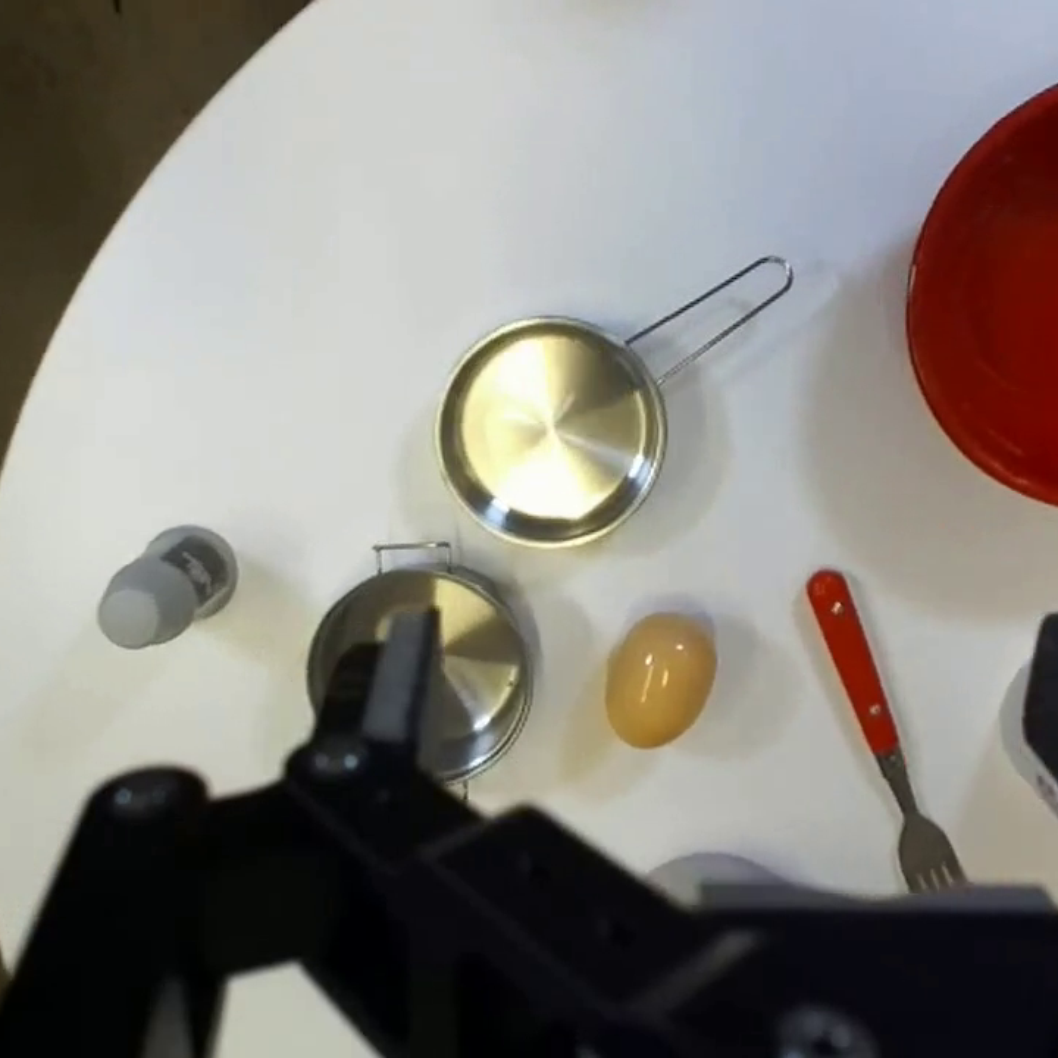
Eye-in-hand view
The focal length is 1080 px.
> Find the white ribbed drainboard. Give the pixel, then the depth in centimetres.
Not visible
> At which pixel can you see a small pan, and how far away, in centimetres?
x=550, y=432, 49.1 centimeters
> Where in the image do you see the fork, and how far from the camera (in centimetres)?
x=857, y=676, 49.2 centimeters
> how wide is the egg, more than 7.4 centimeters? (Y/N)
N
